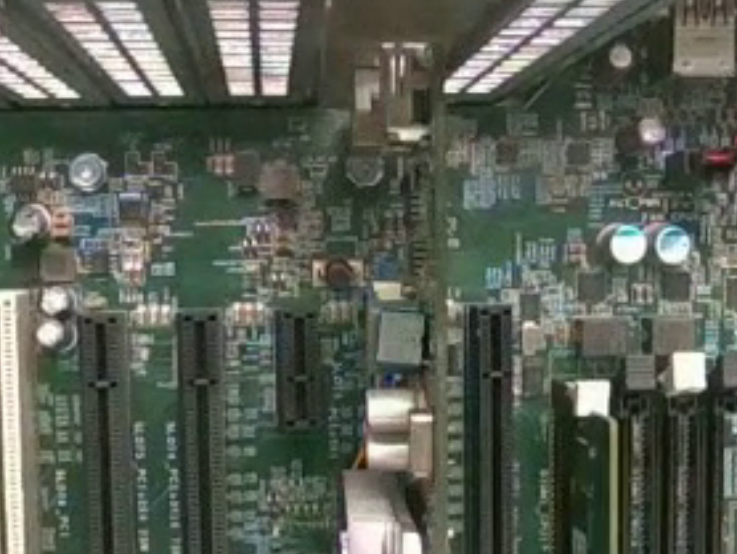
how far away is point (587, 64) from the camera in this shot
Use millimeters. Answer in JSON.
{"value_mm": 228}

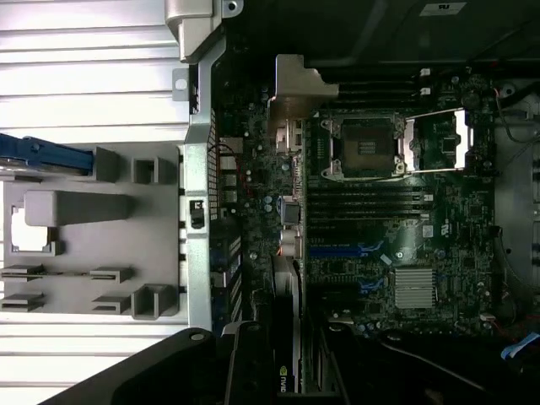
how far away is point (198, 123) from the camera in this shot
Use millimeters. Answer in JSON.
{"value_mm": 246}

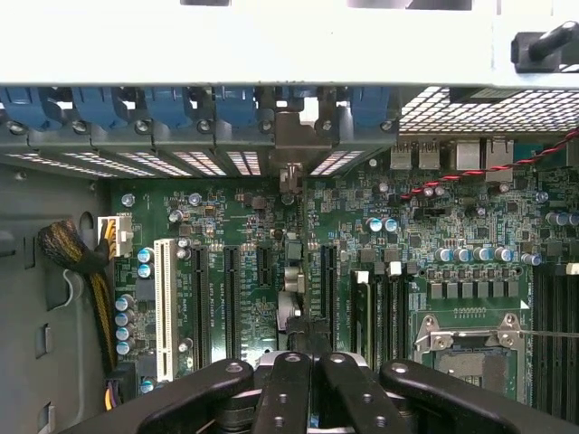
how far away is point (472, 58) from the camera in this shot
Use millimeters. Answer in JSON.
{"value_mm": 80}

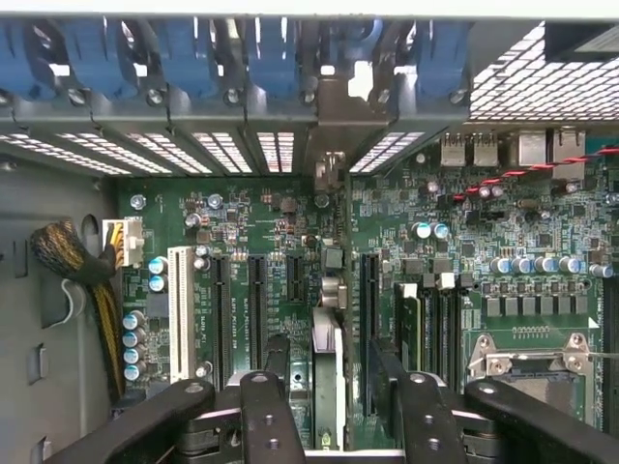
how far away is point (572, 203) from the camera in this shot
Use millimeters. Answer in JSON.
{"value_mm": 219}

